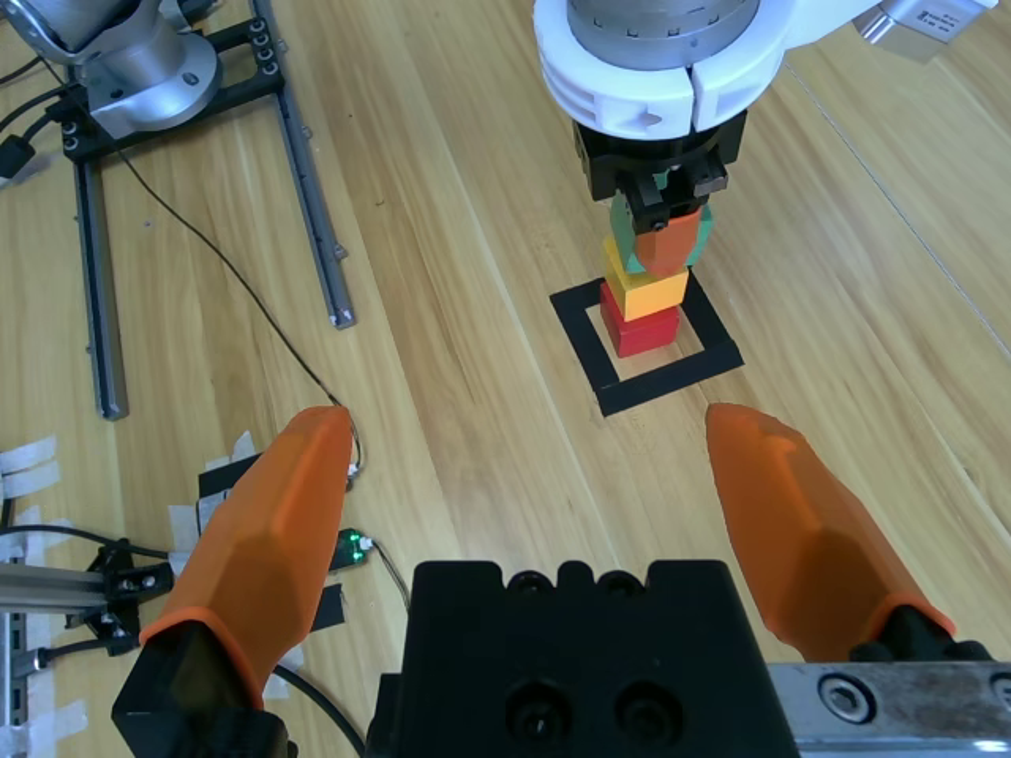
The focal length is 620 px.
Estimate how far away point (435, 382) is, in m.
0.444
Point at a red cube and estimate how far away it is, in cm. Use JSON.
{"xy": [651, 332], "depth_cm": 40.9}
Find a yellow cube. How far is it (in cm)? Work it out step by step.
Location: (640, 292)
Edges: (605, 271), (679, 304)
Size in the image = √((679 − 605)² + (304 − 271)²) = 81 px
Physical size ≈ 5.1 cm
Depth = focal length × physical size ÷ size in the image = 620 × 5.1 ÷ 81 = 39.0 cm
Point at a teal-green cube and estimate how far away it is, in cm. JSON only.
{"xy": [706, 212], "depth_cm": 29.7}
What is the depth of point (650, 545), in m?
0.384
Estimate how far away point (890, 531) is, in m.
0.368
